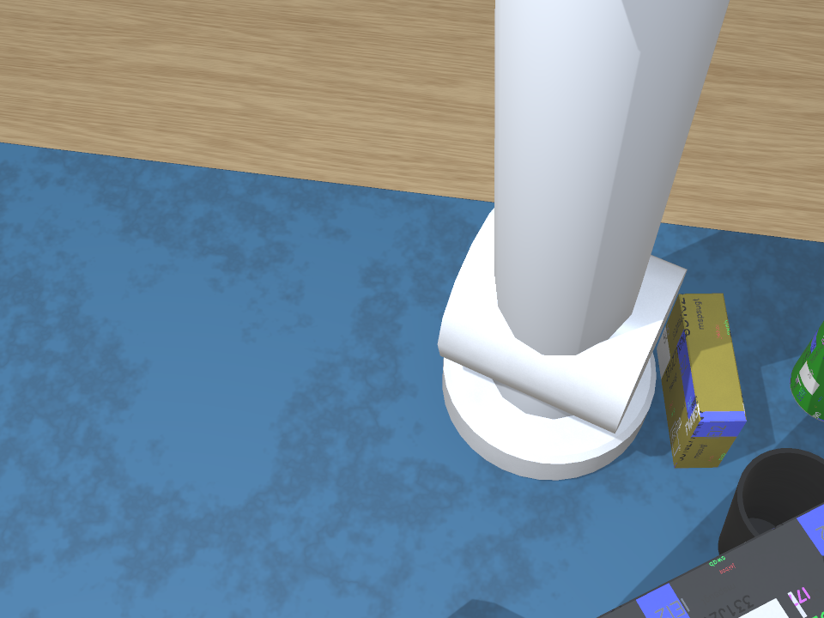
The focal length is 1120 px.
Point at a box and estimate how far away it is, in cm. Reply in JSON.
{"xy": [699, 381], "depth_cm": 67.1}
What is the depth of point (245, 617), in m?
0.674
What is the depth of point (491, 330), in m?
0.630
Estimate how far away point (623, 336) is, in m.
0.608
